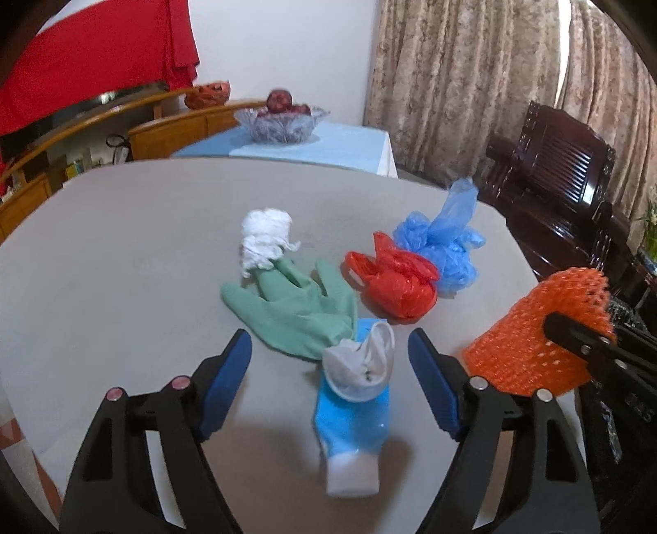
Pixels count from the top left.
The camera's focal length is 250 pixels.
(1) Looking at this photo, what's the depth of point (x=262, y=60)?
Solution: Somewhere near 1.241 m.
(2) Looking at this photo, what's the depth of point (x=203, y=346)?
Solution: Somewhere near 0.167 m.
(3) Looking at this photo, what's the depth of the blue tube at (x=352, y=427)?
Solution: Somewhere near 0.126 m.
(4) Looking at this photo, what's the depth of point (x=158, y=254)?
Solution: Somewhere near 0.239 m.
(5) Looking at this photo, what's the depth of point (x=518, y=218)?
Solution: Somewhere near 0.898 m.
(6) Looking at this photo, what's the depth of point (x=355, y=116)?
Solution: Somewhere near 2.177 m.
